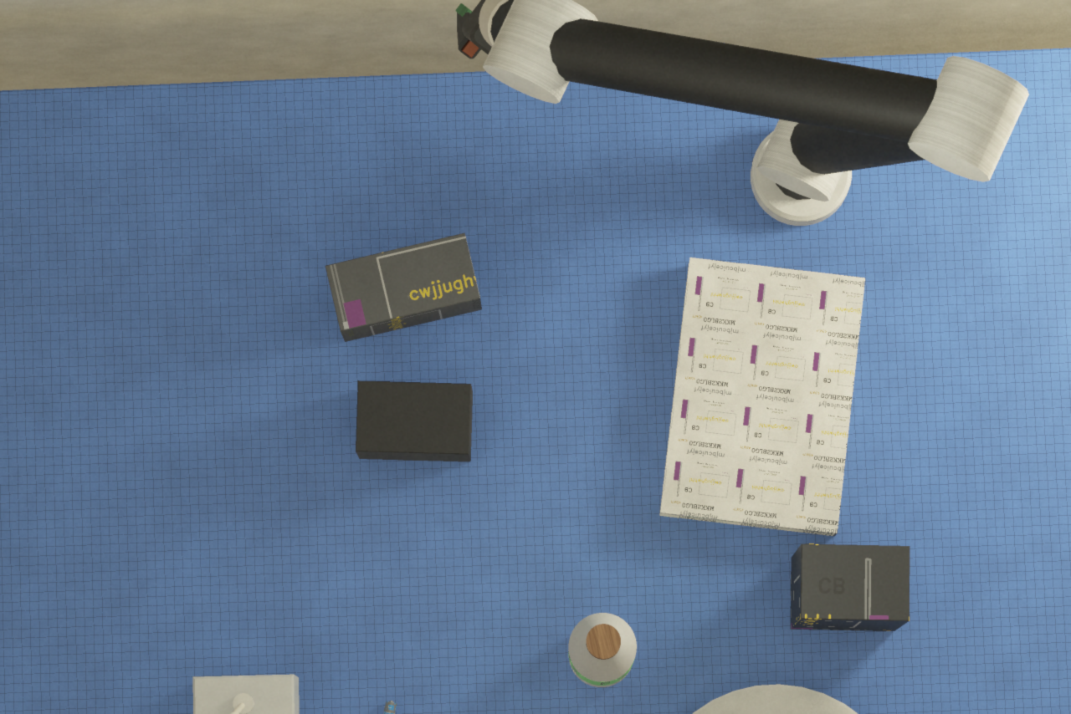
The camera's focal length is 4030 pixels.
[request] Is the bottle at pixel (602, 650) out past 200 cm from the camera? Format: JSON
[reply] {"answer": true}
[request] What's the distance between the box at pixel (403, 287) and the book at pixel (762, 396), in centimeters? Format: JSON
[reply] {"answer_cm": 34}
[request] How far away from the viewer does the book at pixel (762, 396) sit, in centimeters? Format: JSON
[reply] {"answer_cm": 368}
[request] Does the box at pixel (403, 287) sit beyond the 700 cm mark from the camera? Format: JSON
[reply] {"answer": false}
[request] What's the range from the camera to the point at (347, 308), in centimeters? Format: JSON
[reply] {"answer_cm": 365}
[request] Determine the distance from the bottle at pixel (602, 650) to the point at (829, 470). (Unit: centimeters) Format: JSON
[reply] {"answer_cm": 34}
